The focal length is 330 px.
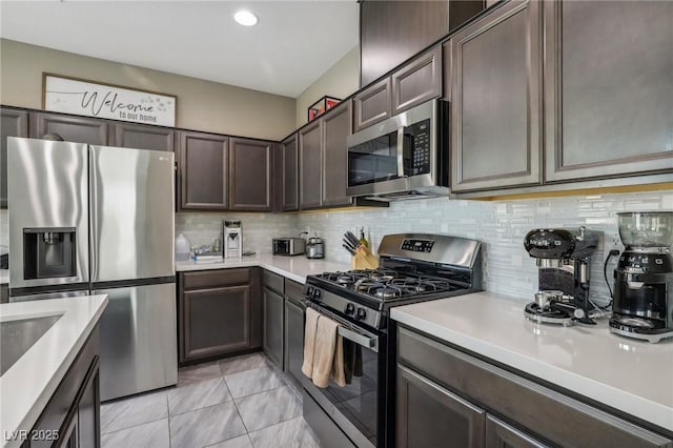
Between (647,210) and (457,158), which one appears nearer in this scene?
(647,210)

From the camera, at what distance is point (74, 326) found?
1105mm

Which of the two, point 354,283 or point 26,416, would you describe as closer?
point 26,416

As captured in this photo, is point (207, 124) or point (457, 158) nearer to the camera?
point (457, 158)

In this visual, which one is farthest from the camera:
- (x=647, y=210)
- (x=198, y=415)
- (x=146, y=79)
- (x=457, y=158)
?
(x=146, y=79)

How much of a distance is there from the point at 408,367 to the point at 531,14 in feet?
4.64

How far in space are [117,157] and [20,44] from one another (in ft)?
5.43

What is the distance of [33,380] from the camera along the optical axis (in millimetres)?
755

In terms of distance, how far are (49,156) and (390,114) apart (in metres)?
2.18

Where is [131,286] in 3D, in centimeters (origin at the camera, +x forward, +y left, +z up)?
(237, 148, -45)

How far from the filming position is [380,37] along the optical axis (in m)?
2.10

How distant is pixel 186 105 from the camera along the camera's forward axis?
3426 millimetres

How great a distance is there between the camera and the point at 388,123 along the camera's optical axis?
181cm

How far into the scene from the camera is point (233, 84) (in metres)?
3.63

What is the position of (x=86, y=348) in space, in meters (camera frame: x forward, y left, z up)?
(1.18, 0.90, -0.45)

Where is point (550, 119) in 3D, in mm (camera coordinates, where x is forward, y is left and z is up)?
(1146, -748, 366)

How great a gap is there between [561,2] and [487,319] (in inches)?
44.7

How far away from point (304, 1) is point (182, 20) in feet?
3.19

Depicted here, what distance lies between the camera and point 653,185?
1084 mm

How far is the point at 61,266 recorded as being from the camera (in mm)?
2215

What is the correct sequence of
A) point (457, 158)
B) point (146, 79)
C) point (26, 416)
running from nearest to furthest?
point (26, 416) → point (457, 158) → point (146, 79)

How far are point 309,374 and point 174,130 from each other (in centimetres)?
248

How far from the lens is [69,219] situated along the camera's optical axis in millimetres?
2164
